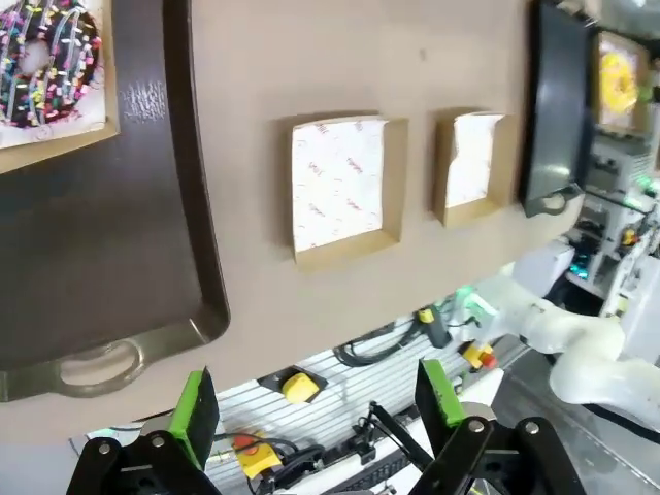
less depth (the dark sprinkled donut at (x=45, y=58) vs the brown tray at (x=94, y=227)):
dark sprinkled donut
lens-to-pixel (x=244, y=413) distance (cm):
63.6
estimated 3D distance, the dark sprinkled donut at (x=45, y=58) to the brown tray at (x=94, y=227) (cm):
14.4
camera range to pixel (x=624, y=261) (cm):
177.5
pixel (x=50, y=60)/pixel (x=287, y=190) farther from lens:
pixel (x=287, y=190)
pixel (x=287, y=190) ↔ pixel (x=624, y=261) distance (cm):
233.7
